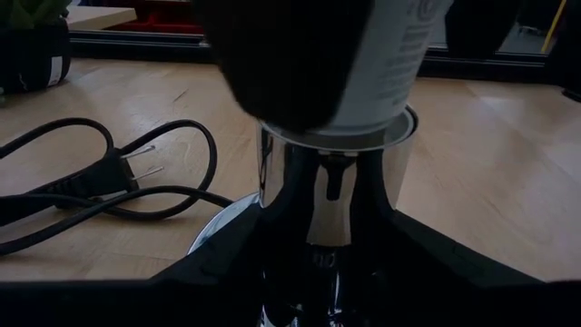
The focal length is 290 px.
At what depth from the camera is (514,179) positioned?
0.632 feet

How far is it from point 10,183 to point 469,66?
450mm

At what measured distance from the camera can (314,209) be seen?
7.3 cm

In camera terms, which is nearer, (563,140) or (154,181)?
(154,181)

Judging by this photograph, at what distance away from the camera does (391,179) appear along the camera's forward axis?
0.238 feet

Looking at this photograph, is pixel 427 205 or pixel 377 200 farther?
pixel 427 205

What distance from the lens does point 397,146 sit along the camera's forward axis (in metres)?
0.066

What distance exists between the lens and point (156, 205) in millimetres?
166

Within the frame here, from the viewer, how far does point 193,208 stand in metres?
0.164

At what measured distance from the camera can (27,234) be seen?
14.5 centimetres

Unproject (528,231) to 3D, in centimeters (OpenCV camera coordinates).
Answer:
(12.5, 3.5, 15.4)

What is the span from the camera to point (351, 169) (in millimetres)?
66

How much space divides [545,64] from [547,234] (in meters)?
0.314

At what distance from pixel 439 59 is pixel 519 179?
0.227 m

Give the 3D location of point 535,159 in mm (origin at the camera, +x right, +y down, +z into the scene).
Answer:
(179, -5, 214)

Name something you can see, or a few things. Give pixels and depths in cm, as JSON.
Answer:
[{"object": "chrome socket", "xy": [331, 190], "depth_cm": 7.0}, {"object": "plug", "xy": [119, 173], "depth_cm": 16.6}]

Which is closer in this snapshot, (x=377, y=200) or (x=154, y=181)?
(x=377, y=200)

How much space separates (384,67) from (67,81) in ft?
1.262
